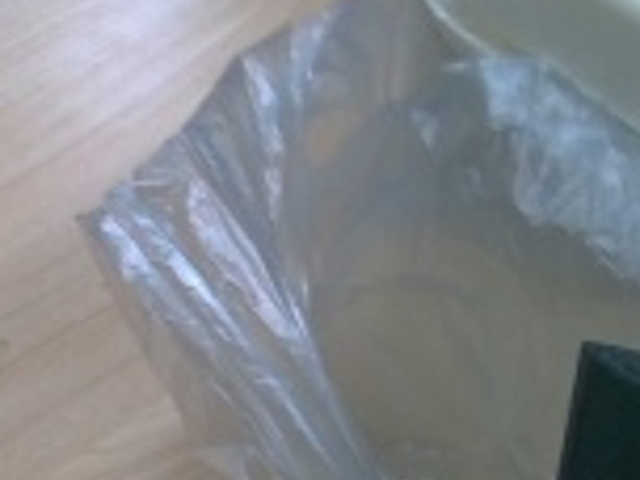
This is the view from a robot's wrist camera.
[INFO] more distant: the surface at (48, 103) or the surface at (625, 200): the surface at (48, 103)
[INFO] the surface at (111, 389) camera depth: 275 mm
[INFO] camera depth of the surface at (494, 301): 153 mm
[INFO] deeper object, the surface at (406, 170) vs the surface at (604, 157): the surface at (406, 170)
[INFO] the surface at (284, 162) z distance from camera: 183 mm
